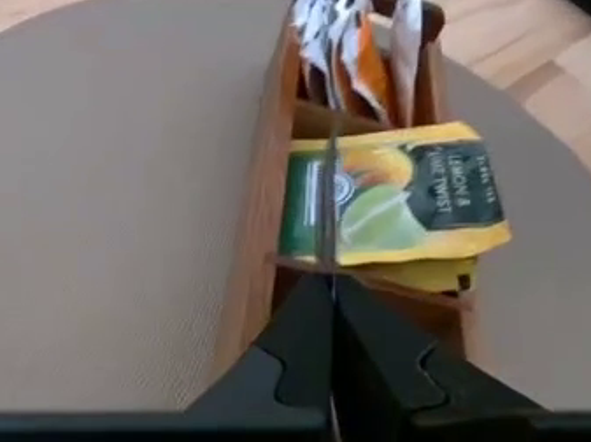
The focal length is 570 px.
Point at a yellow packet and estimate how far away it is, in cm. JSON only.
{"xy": [432, 276], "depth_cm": 18.2}
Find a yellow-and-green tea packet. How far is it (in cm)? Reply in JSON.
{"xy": [420, 211], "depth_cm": 18.9}
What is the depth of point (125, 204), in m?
0.231
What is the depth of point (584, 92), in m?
0.406
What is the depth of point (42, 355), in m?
0.184
